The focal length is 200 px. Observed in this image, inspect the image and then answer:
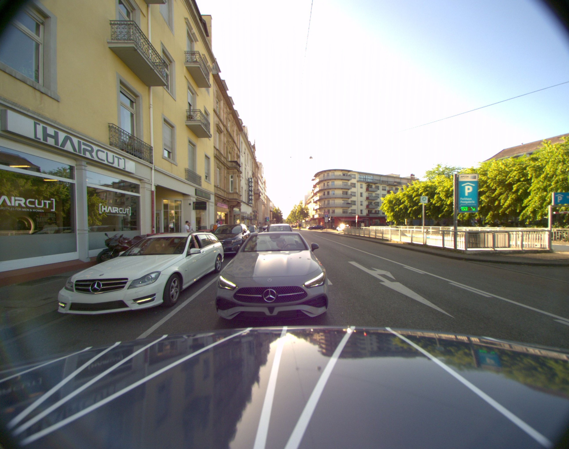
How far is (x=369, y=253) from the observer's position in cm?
1119

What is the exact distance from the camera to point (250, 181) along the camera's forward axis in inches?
1418

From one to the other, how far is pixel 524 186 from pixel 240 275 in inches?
969

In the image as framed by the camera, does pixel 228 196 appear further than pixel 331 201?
No

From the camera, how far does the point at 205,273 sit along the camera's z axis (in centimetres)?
567

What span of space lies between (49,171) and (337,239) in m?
20.1

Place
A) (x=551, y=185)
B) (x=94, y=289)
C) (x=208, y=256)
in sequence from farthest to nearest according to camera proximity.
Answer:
(x=551, y=185), (x=208, y=256), (x=94, y=289)

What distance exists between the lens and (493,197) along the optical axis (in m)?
18.9

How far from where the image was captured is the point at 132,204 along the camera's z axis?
365 inches

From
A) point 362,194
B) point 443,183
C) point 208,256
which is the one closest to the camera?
point 208,256

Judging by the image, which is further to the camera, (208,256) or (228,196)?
(228,196)

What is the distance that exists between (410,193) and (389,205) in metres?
3.82

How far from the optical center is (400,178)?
7222 centimetres

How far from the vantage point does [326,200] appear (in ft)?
204

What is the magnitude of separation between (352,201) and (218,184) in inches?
2015

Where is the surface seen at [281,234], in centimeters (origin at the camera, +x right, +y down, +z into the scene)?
(-23, 44, 1099)

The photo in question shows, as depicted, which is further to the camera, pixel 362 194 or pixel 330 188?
pixel 362 194

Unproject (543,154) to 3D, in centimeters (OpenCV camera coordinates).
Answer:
(1811, -504, 1402)

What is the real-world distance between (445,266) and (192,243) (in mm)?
9423

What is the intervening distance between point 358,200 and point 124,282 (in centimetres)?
6667

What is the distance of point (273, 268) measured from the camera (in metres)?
3.47

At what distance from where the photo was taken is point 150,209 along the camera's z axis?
997cm

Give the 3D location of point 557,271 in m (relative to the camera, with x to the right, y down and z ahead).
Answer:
(9.41, 1.56, 6.91)
